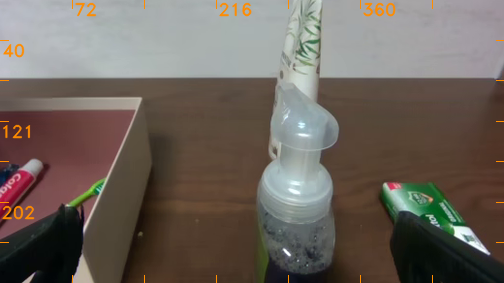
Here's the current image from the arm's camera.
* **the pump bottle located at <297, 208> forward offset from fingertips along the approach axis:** 6 cm.
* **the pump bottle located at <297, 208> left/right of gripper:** Right.
